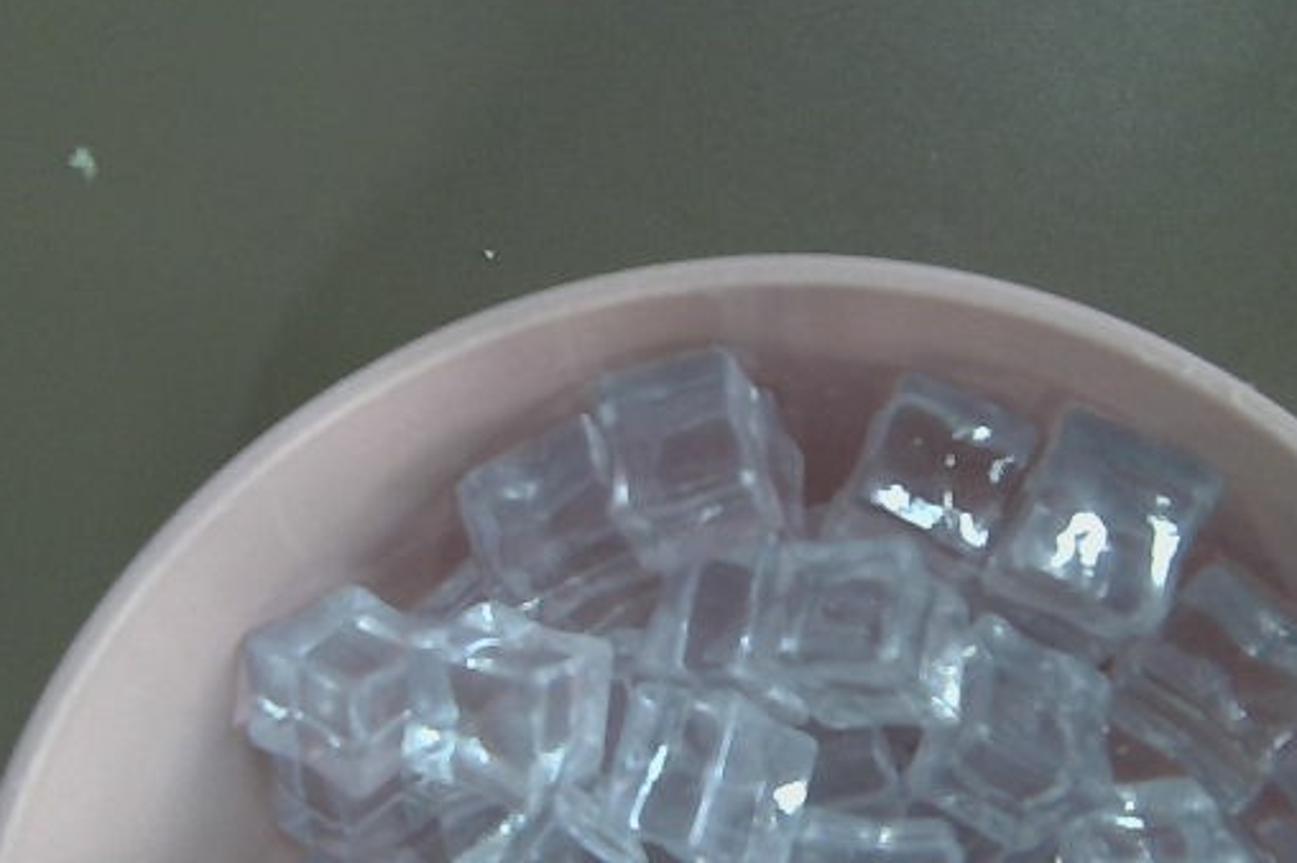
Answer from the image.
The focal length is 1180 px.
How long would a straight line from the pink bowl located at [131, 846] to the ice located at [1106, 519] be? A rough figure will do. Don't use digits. One hundred thirty-nine millimetres.
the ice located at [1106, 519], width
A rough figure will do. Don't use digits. Twenty-two millimetres.
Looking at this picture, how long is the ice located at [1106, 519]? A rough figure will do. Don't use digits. Thirty-two millimetres.
